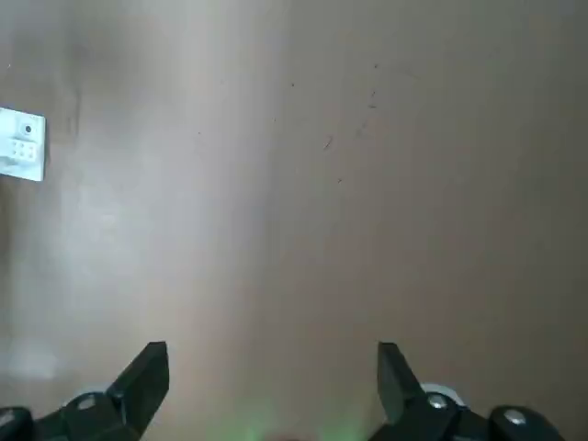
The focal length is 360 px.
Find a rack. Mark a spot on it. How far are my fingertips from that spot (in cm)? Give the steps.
Where the fingertips would meet: at (275, 346), depth ≈ 15.6 cm
Rack: at (20, 145), depth ≈ 53.4 cm
Forward = object depth − fingertip depth = 53.4 − 15.6 = 37.8 cm
Right of the fingertips ≈ -40.7 cm
Down from the fingertips ≈ -17.0 cm
Distance = √(forward² + right² + down²) = √(37.8² + (-40.7)² + (-17.0)²) = 58.1 cm
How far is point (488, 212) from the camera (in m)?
0.557
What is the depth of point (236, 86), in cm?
51.9
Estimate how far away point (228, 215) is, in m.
0.565
